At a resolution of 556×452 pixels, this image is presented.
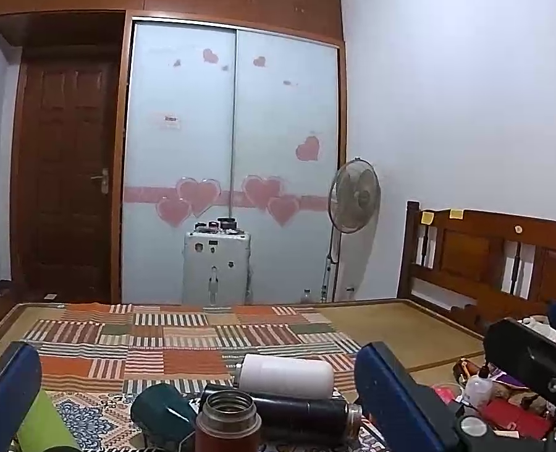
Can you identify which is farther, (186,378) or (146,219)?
(146,219)

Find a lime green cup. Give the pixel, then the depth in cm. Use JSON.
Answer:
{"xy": [52, 441], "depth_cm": 28.1}

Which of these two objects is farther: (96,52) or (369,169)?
(96,52)

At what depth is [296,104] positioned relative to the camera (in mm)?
2541

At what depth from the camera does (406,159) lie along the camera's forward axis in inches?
80.81

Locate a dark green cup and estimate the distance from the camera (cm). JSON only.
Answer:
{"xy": [165, 417], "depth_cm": 38.5}

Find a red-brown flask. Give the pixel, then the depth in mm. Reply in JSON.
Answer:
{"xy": [227, 451], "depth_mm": 287}

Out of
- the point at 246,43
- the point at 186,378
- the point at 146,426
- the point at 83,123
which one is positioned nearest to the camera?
the point at 146,426

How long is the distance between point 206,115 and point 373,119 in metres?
1.08

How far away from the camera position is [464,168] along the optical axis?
63.81 inches

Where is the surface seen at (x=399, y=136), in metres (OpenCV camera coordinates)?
(0.722, -0.513, 2.102)

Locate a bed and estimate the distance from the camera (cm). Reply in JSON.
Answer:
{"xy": [384, 327], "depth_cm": 151.3}

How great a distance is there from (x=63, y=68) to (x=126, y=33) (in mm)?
828

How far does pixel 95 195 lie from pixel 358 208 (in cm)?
191.0

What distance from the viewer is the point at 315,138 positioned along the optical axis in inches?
102.61

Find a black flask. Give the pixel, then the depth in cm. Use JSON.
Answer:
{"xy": [298, 413], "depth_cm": 42.9}

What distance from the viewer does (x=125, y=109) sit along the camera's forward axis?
2133 mm

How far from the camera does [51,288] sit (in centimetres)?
257.2

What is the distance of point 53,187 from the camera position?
253.2 cm

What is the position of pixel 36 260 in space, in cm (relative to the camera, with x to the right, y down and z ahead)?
(-186.6, 26.8, 252.1)

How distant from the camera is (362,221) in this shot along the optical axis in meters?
2.22

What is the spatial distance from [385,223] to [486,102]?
38.77 inches

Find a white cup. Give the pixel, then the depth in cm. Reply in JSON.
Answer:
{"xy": [285, 378], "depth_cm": 49.5}
